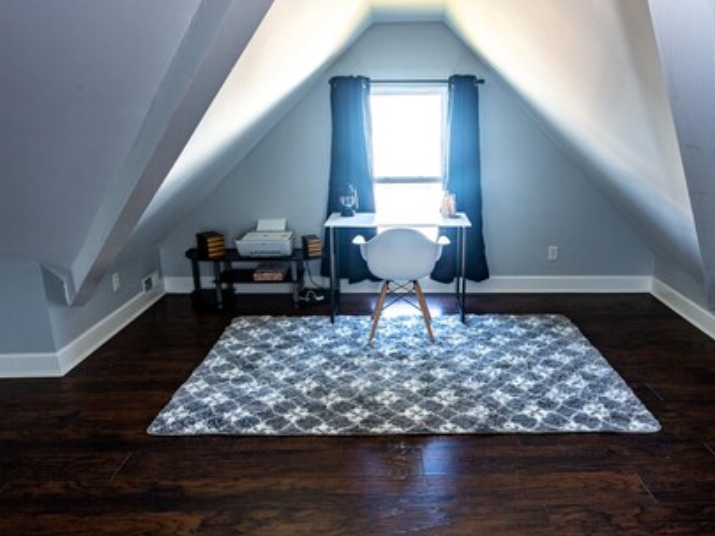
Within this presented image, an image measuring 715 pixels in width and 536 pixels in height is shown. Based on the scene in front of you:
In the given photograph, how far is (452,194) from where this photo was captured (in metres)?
4.09

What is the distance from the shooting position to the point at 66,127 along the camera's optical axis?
1.86m

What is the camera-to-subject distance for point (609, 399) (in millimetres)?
2617

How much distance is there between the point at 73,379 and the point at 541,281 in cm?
338

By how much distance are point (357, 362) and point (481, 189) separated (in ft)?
6.05

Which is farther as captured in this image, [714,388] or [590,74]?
[714,388]

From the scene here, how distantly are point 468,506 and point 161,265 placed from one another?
3.45m

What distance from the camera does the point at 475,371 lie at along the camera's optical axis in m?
3.01

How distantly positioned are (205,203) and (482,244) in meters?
2.32

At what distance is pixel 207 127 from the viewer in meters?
2.40

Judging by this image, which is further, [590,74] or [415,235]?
[415,235]

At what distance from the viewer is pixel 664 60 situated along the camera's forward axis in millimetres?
1333

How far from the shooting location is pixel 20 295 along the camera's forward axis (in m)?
3.10

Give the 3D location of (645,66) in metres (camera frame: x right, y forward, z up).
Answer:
(0.92, 1.53, 0.64)

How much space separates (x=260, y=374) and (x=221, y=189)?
190 centimetres

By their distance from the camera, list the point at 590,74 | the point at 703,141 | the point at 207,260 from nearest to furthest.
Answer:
the point at 703,141 < the point at 590,74 < the point at 207,260

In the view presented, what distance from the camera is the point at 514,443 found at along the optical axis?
2337 millimetres

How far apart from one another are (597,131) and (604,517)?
175cm

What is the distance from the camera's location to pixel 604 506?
6.31 feet

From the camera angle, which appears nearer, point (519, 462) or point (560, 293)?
point (519, 462)

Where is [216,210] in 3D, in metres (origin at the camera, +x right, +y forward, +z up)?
(-1.15, 4.47, 0.49)

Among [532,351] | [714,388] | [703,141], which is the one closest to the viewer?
[703,141]

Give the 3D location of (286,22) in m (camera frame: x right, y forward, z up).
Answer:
(-0.28, 2.09, 1.00)
